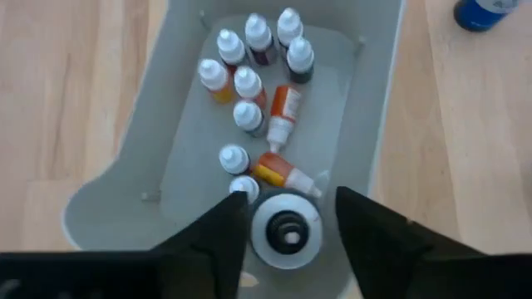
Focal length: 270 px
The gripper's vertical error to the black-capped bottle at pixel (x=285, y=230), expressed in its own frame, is 3 centimetres down.
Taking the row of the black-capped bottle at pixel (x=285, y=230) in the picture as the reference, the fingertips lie above it.
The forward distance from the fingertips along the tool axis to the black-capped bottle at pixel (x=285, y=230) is 2 centimetres.
